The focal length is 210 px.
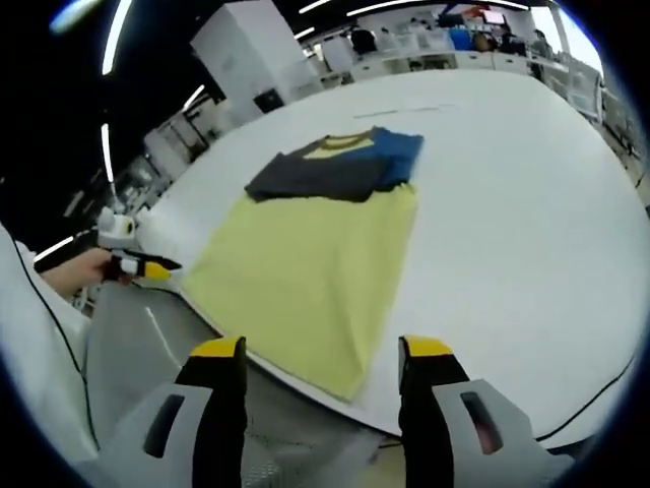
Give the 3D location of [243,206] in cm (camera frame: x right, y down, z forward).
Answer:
(-16.2, -7.9, 42.2)

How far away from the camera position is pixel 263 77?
7.193 feet

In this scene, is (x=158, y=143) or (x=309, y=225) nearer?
(x=309, y=225)

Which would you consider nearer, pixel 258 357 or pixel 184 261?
pixel 258 357

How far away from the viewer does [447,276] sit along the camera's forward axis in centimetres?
16.5

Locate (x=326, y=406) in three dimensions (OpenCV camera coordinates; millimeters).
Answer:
(4, 132, 141)

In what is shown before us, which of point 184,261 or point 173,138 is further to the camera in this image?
point 173,138

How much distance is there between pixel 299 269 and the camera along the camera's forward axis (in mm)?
246

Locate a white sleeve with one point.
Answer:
[30, 346]

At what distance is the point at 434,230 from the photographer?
7.86 inches

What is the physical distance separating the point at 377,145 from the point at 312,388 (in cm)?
36.8

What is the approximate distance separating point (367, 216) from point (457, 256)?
11.7 cm

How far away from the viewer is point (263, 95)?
6.776 ft

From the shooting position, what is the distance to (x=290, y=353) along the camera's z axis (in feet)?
0.601

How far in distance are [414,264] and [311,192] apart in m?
0.203

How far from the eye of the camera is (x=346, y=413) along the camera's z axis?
12.9 cm

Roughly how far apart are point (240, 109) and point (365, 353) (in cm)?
369.7

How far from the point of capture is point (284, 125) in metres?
0.776

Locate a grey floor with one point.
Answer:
[132, 356]
